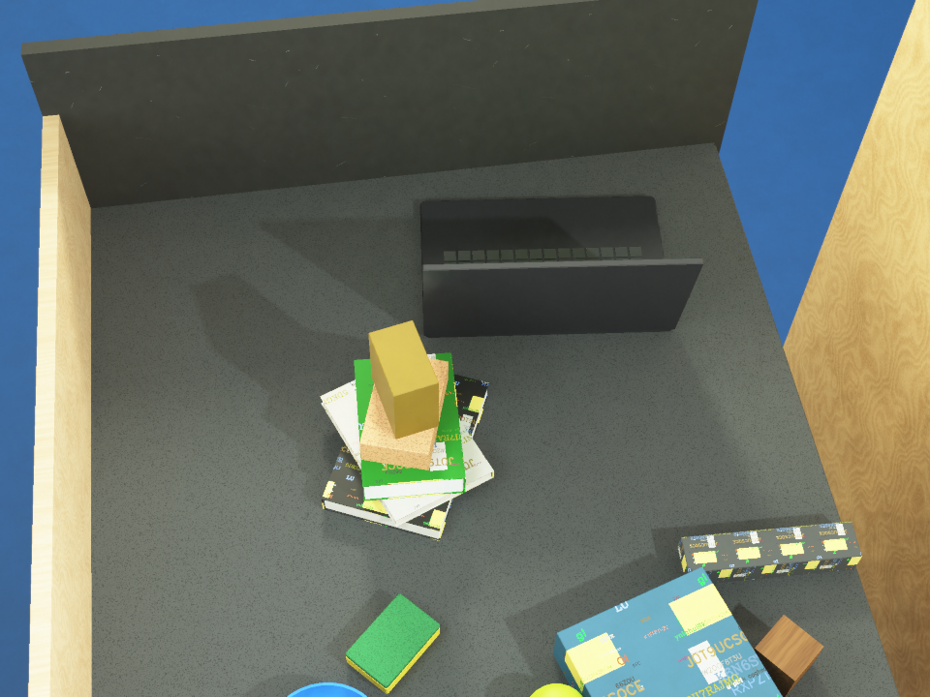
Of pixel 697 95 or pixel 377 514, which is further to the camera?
pixel 697 95

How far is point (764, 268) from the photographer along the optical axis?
2.78 m

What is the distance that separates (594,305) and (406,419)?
30.7cm

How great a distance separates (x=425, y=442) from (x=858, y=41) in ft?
6.71

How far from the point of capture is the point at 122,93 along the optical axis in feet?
5.53

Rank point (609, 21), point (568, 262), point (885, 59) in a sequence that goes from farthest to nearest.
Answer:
point (885, 59)
point (609, 21)
point (568, 262)

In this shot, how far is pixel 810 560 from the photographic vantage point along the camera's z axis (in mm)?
1541

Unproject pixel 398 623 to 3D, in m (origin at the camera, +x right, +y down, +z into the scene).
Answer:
(-0.073, 0.305, 1.506)

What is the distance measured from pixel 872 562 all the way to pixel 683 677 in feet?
2.77

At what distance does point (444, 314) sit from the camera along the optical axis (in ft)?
5.49

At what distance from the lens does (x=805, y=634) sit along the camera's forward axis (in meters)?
1.48

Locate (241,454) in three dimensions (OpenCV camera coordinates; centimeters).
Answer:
(-27.0, 12.8, 164.8)

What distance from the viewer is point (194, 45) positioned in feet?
5.37

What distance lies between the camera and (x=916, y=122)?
182.6 centimetres

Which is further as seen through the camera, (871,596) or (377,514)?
(871,596)

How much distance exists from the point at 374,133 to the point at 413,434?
1.574ft

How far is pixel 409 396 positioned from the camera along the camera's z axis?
1460mm
